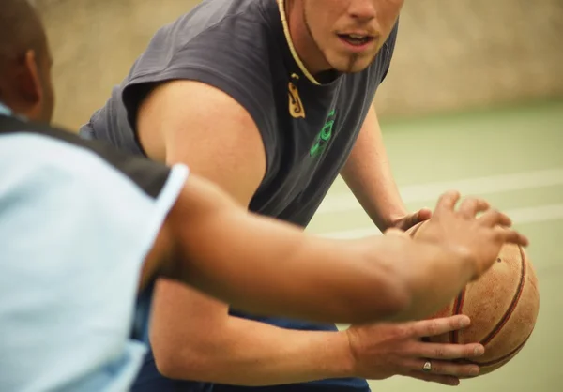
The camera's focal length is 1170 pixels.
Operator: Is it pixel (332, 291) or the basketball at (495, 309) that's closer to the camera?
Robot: Pixel (332, 291).
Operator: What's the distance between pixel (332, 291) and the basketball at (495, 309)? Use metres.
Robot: 0.629 m.
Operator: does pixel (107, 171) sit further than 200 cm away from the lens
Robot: No.
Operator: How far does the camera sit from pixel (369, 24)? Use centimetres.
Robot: 173.7 cm.
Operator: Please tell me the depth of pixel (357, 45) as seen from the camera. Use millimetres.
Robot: 1739 mm.
